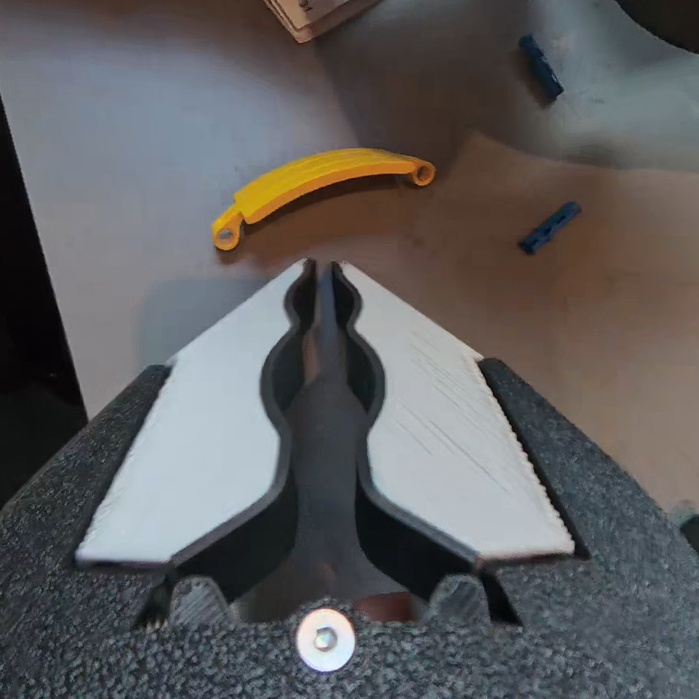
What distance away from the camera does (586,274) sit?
0.165 m

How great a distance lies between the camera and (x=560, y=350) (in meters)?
0.159

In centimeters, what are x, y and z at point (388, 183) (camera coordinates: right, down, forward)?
(1.2, -5.5, 16.1)

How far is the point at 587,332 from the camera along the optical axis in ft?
0.529

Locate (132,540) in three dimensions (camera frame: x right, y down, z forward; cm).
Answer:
(-2.8, 2.4, 6.6)

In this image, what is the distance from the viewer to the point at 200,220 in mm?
152

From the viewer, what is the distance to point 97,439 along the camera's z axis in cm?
7.9

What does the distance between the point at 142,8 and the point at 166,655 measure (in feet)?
0.629

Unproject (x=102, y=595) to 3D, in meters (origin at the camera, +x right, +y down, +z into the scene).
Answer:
(-0.029, 0.028, 0.060)

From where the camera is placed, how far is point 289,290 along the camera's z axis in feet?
0.387

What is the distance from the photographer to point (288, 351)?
4.00 inches

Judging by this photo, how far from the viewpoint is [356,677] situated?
2.04 inches

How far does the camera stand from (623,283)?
166 millimetres

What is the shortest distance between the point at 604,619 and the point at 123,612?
55 millimetres
